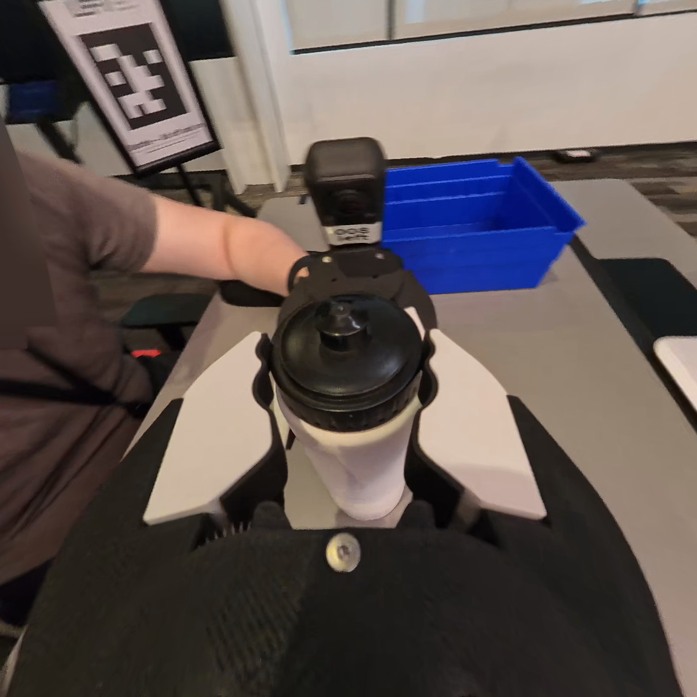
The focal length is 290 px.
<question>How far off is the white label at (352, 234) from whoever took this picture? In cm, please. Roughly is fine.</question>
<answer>Close to 21 centimetres.</answer>
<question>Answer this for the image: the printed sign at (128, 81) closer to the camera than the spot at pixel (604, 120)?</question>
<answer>Yes</answer>
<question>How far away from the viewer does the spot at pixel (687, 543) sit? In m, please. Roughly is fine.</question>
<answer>It's about 0.23 metres away.</answer>
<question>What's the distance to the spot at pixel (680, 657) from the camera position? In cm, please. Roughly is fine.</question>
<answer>Estimated at 19 centimetres.</answer>
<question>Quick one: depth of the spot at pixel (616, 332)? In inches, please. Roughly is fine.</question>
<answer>I'd say 14 inches.</answer>
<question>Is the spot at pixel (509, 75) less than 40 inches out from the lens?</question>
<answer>No</answer>
